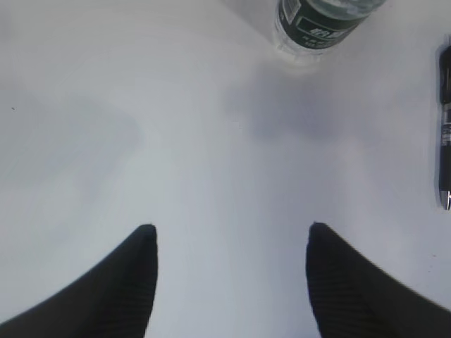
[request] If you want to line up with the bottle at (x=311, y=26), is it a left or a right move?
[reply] right
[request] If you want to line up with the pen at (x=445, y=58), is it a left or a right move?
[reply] right
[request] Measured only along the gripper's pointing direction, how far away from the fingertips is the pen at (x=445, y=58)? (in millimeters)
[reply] around 191 millimeters
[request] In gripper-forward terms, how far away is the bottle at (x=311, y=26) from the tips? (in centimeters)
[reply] around 13.3 centimeters
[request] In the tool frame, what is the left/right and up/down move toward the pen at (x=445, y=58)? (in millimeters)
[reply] 173 millimeters to the right, 47 millimeters up
